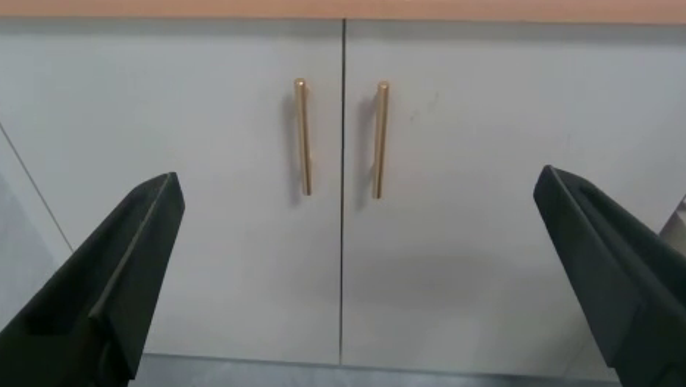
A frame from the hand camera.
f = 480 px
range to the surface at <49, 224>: 59.4 centimeters.
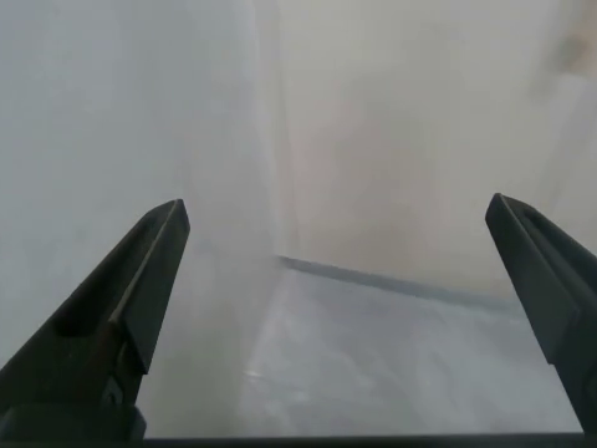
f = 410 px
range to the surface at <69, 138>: 30.1 centimeters.
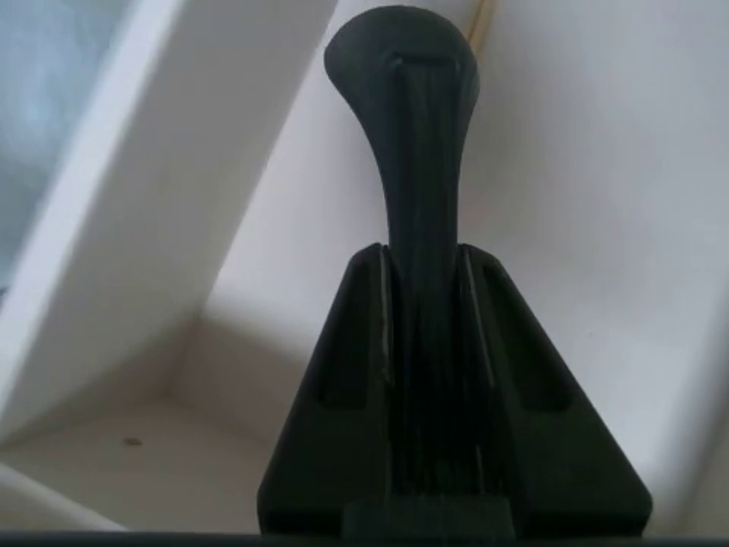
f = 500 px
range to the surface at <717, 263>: 25.6 centimeters.
